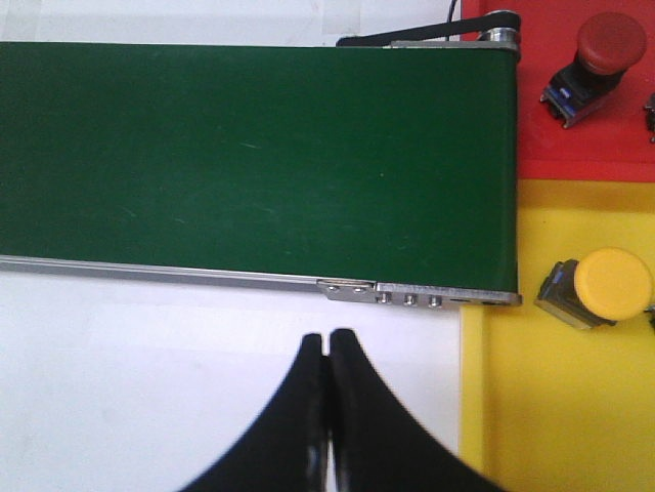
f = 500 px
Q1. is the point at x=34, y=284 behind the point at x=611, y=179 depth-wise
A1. yes

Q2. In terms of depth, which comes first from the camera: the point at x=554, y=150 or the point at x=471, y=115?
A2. the point at x=471, y=115

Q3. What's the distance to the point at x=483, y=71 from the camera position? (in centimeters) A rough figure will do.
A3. about 31 cm

